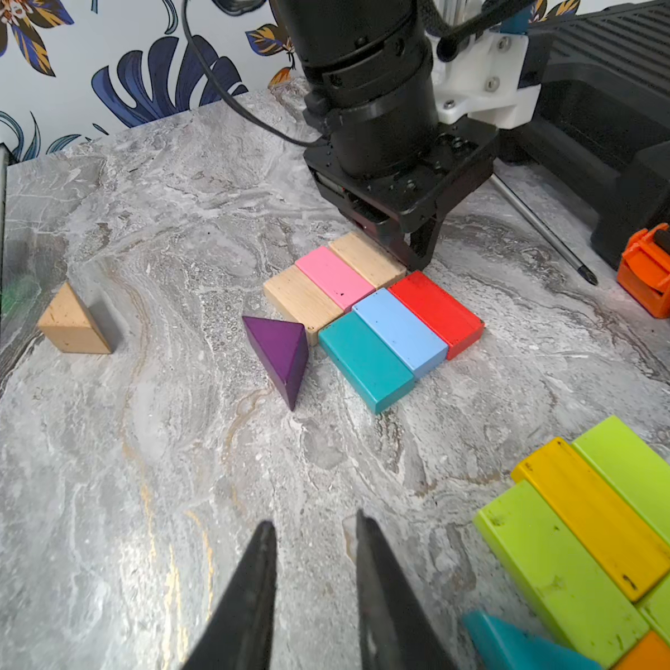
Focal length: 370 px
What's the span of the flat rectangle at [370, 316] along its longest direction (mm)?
62 millimetres, roughly.
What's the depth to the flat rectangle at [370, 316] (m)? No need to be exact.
The camera is 0.25 metres from the flat rectangle at [370, 316].
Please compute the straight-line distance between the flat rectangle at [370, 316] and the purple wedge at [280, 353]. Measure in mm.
It comes to 67 millimetres.
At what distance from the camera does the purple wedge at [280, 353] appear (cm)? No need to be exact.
I'd say 22 centimetres.
